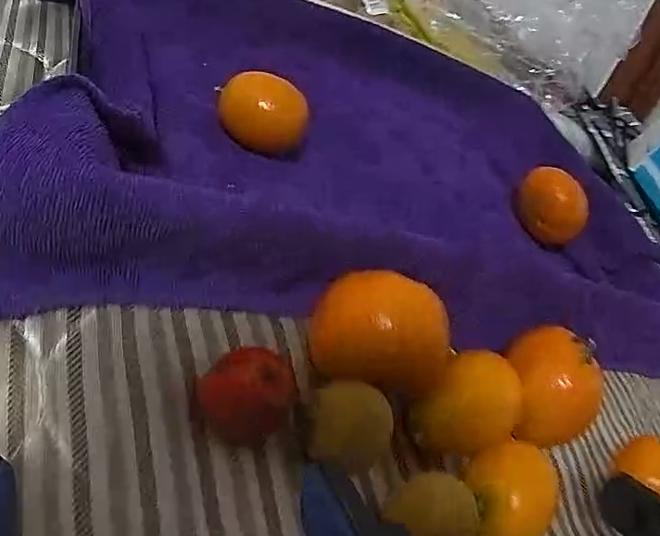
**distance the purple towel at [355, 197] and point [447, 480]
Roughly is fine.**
13 cm

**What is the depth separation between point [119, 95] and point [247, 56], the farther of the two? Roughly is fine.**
9 cm

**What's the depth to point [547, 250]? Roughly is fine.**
31 cm

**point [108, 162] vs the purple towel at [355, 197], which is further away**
the purple towel at [355, 197]

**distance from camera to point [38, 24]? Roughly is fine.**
24 cm

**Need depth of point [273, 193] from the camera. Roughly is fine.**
22 cm

